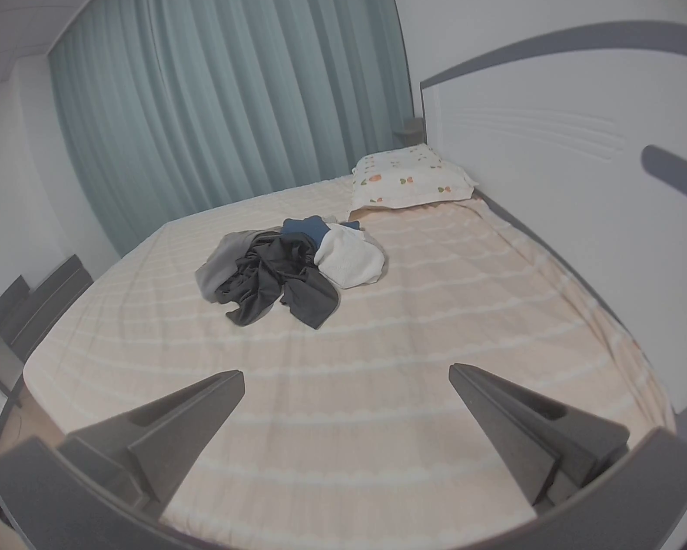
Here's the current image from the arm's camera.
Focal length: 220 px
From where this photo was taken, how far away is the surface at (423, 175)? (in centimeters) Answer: 69.5 cm
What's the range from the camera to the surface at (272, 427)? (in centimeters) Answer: 27.6 cm
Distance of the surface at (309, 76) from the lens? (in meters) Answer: 1.123 m
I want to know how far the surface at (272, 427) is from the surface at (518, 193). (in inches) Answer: 27.7 in
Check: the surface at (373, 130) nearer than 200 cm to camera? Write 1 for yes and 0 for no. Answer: 1
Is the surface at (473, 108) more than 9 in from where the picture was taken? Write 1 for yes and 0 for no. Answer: 1
